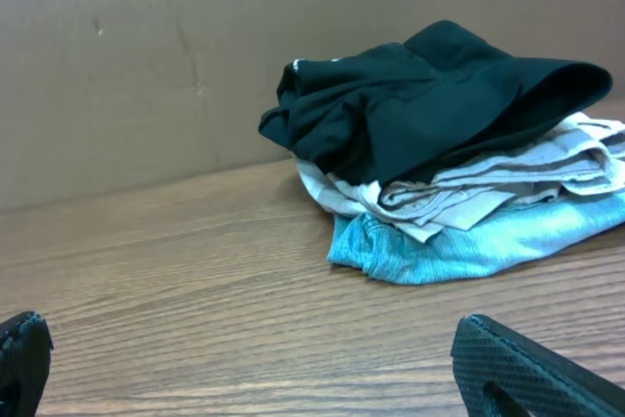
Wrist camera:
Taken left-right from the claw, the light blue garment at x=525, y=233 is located 21.5 centimeters right.
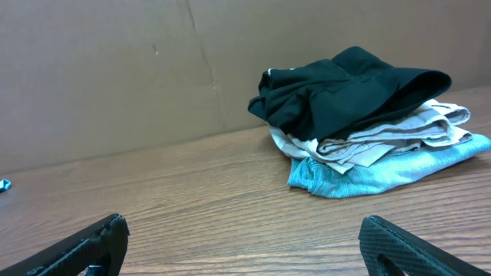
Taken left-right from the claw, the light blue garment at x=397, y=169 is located 21.0 centimeters right.
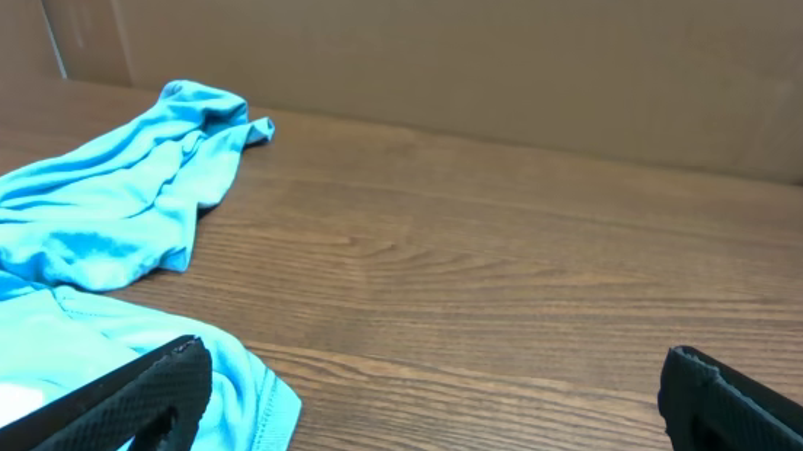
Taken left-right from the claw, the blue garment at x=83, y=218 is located 26.4 centimeters left.
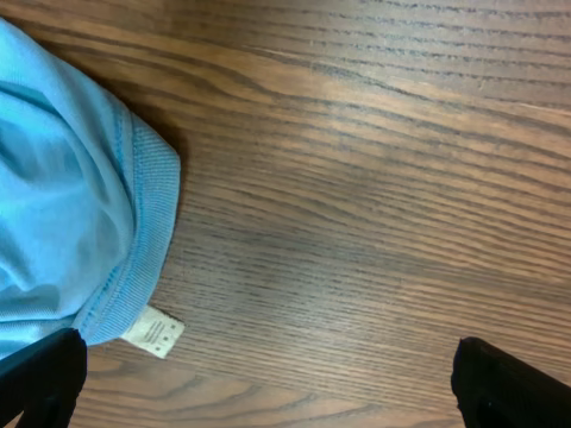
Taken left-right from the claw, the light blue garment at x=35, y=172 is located 9.5 centimeters left.
